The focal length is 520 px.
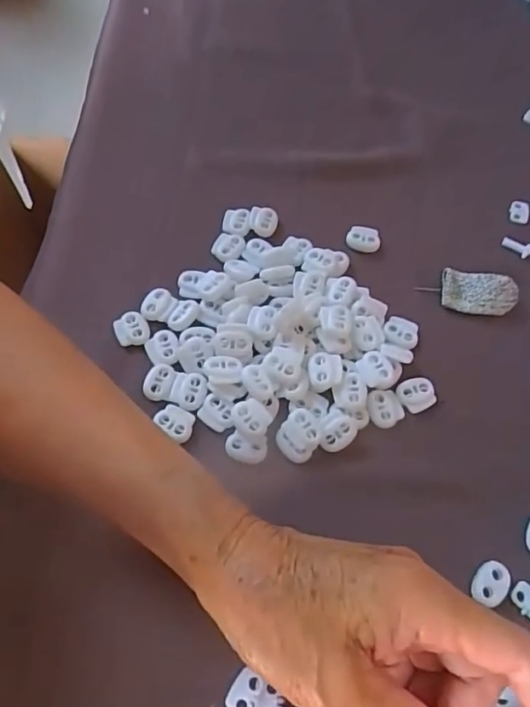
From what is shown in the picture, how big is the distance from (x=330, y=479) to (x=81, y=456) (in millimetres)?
128

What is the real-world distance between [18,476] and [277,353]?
0.145m

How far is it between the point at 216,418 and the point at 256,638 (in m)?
0.123

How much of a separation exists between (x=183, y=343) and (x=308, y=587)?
16.0cm

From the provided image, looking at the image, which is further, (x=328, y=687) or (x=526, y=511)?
(x=526, y=511)

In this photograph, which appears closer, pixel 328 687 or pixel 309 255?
pixel 328 687

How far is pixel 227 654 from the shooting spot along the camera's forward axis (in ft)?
0.793

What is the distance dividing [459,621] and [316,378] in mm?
140

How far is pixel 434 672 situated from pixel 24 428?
20.8 centimetres

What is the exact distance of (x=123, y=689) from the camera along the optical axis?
0.780ft

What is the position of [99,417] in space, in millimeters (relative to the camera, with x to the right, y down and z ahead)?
(-75, 29, 234)

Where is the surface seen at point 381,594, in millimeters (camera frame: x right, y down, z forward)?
(41, 86, 185)

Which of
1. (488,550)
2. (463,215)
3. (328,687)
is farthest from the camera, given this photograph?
(463,215)

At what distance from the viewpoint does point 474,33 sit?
1.555 feet

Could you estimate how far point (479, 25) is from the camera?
0.477 metres

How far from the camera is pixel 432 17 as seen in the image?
48.1cm

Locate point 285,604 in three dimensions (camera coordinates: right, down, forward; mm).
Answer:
(8, 91, 190)

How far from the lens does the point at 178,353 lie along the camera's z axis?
0.304 meters

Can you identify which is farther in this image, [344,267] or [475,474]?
[344,267]

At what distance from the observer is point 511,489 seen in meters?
0.279

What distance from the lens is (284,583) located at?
0.632ft

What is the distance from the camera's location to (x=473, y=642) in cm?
18.3

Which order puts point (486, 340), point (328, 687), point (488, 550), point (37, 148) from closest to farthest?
point (328, 687) < point (488, 550) < point (486, 340) < point (37, 148)
